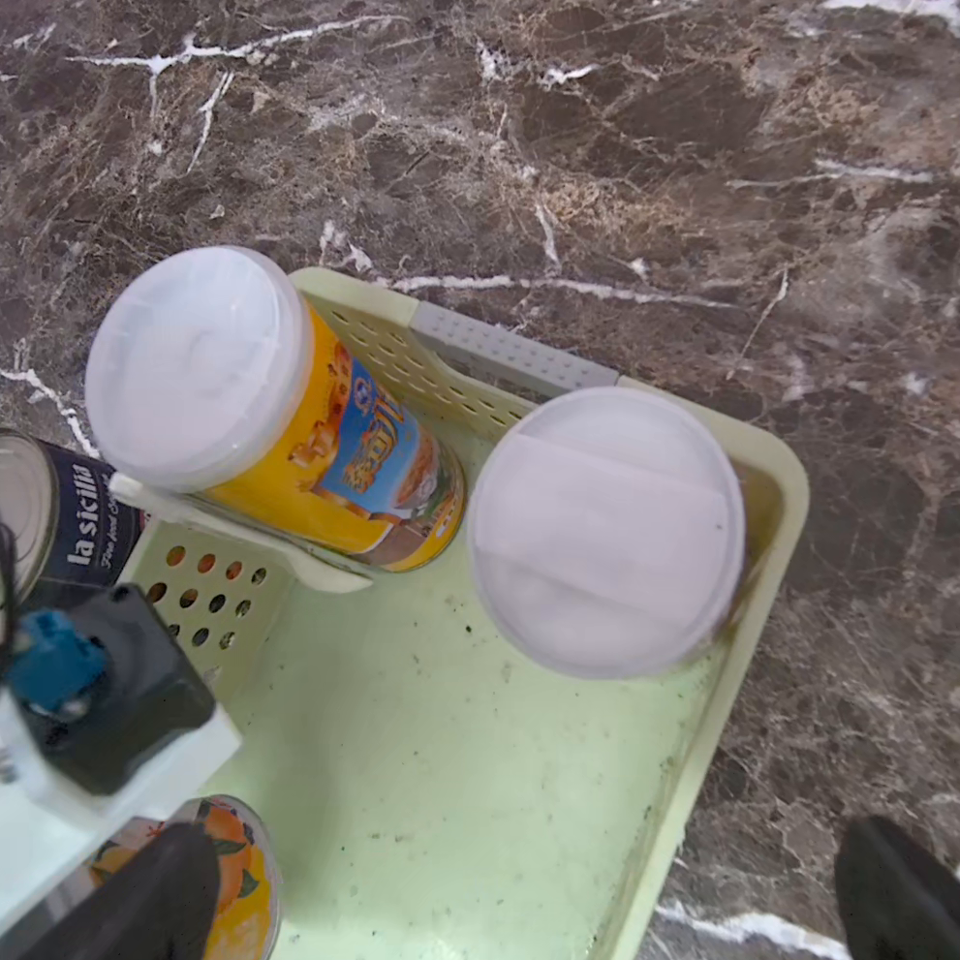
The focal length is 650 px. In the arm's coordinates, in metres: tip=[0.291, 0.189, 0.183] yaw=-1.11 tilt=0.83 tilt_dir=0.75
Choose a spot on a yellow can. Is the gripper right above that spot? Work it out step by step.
Yellow can: at (237, 409)
Going straight down, the gripper lands at: (649, 777)
Gap right in the picture ≈ -0.085 m
Gap up in the picture ≈ 0.088 m
Picture right, in the arm's axes = (cos(yaw), sin(yaw)) = (cos(-1.11), sin(-1.11)) = (0.445, -0.896)
Picture up, in the arm's axes = (-sin(yaw), cos(yaw)) = (0.896, 0.445)
Move = gap right × picture right + gap up × picture up = -0.085 × (0.445, -0.896) + 0.088 × (0.896, 0.445) = (0.041, 0.115) m
Target = tip + move = (0.291, 0.189) + (0.041, 0.115) = (0.332, 0.304) m
Length of the move = √(0.041² + 0.115²) = 0.122 m
Lined up (within 0.02 m)? 0.122 ≥ 0.02, so no
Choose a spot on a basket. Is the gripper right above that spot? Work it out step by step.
Basket: at (470, 792)
Going straight down, the gripper lands at: (649, 777)
Gap right in the picture ≈ -0.073 m
Gap up in the picture ≈ -0.008 m
Picture right, in the arm's axes = (cos(yaw), sin(yaw)) = (cos(-1.11), sin(-1.11)) = (0.445, -0.896)
Picture up, in the arm's axes = (-sin(yaw), cos(yaw)) = (0.896, 0.445)
Move = gap right × picture right + gap up × picture up = -0.073 × (0.445, -0.896) + (-0.008) × (0.896, 0.445) = (-0.040, 0.062) m
Target = tip + move = (0.291, 0.189) + (-0.040, 0.062) = (0.251, 0.251) m
Length of the move = √((-0.040)² + 0.062²) = 0.074 m
Lined up (within 0.02 m)? 0.074 ≥ 0.02, so no
